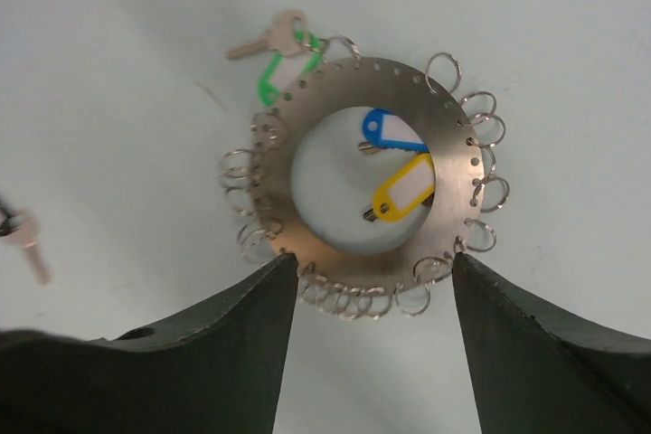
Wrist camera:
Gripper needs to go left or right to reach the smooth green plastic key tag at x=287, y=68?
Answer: left
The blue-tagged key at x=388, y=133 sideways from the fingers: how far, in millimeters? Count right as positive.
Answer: 7
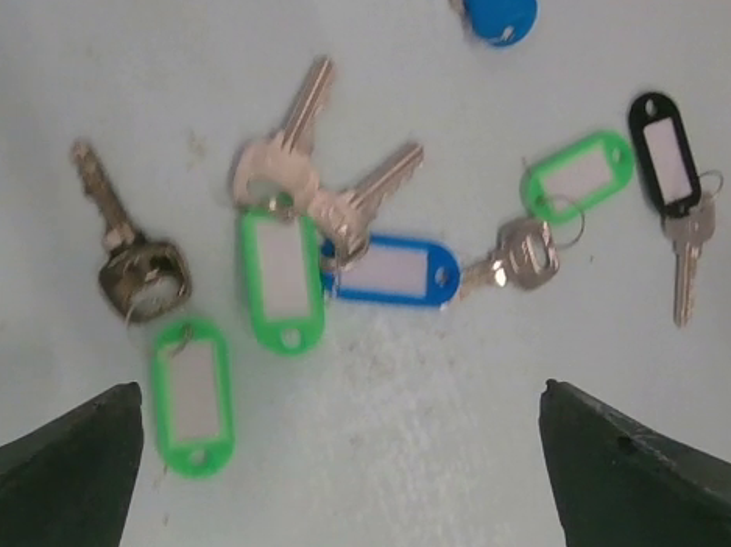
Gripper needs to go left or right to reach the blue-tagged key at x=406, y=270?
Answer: right
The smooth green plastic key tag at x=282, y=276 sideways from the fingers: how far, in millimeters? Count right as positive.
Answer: -19
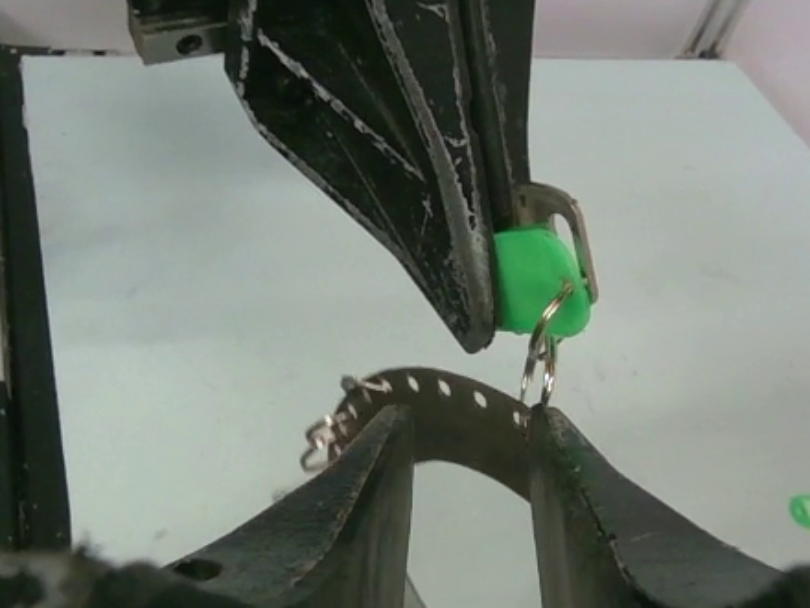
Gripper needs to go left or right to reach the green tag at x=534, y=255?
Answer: right
